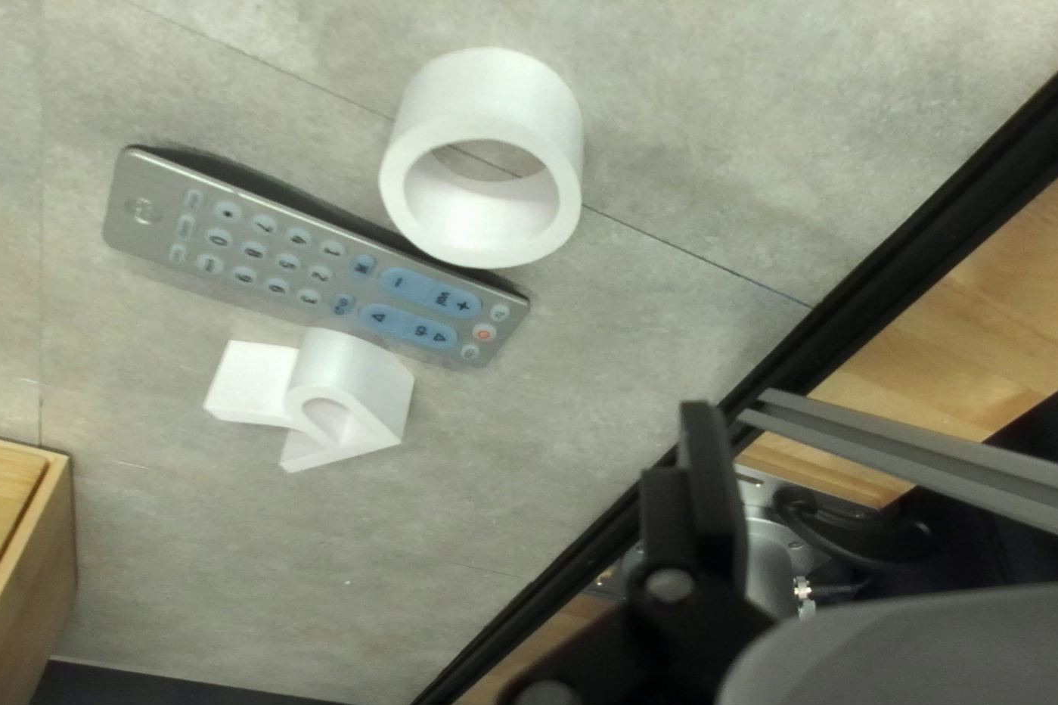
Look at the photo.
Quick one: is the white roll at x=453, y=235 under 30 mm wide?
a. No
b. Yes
a.

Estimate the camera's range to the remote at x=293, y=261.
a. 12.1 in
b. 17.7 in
a.

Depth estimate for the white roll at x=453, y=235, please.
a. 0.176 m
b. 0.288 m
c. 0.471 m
b.

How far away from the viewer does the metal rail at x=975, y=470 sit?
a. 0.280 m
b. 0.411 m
a.

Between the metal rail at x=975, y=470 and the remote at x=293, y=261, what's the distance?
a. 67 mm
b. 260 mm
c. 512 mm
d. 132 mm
b.

